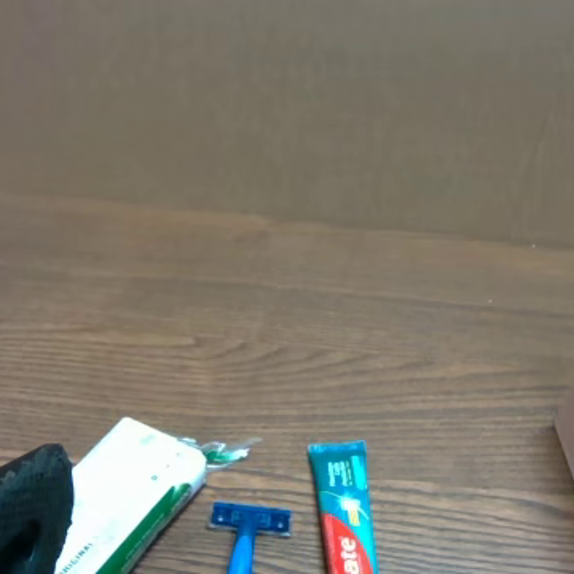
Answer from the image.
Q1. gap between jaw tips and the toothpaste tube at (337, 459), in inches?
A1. 8.5 inches

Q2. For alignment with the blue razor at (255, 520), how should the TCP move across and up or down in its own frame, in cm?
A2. 3.7 centimetres left; 14.7 centimetres down

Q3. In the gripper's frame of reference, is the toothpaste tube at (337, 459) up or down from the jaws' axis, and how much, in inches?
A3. 5.9 inches down

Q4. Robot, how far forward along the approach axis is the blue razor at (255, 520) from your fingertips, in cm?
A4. 11.2 centimetres

